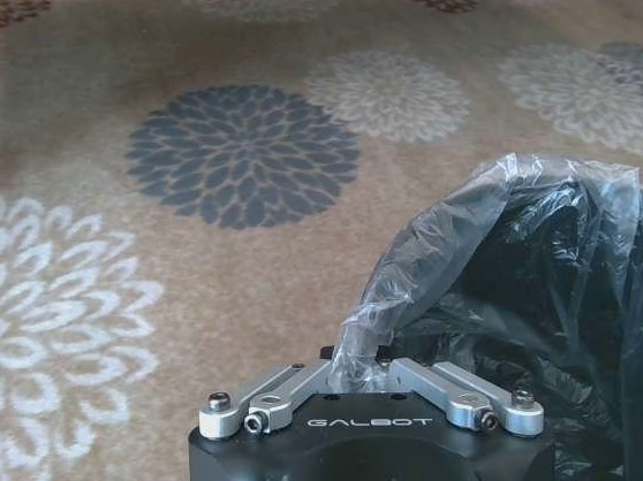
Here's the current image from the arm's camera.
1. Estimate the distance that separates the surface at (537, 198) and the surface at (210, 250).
approximately 46.6 cm
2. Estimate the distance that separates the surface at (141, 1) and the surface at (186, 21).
approximately 13.7 cm
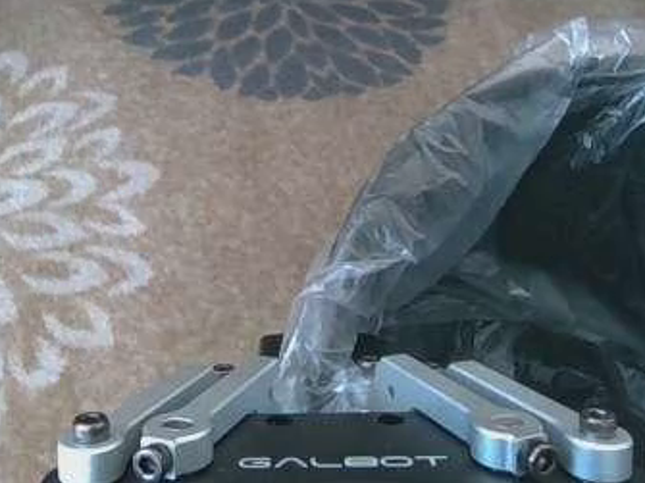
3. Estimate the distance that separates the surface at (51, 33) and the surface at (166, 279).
approximately 31.1 cm
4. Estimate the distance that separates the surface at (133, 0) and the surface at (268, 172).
approximately 26.6 cm
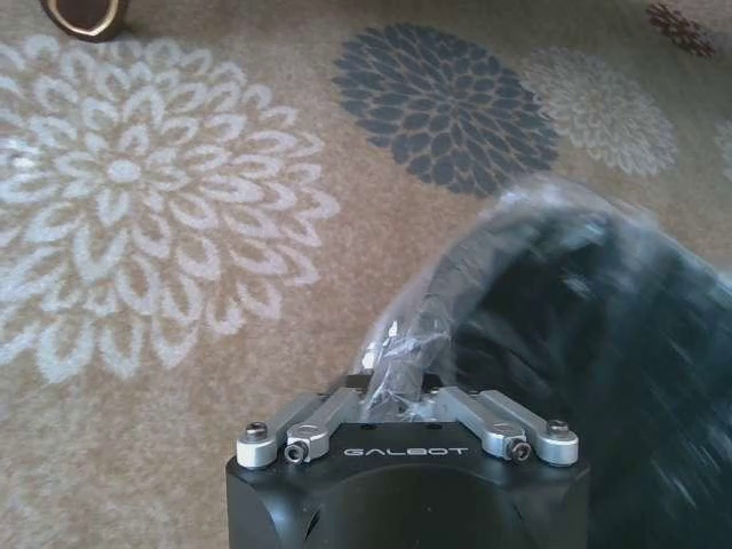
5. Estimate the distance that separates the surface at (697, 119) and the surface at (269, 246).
approximately 96.1 cm
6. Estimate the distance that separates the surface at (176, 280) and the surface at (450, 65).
approximately 57.5 cm
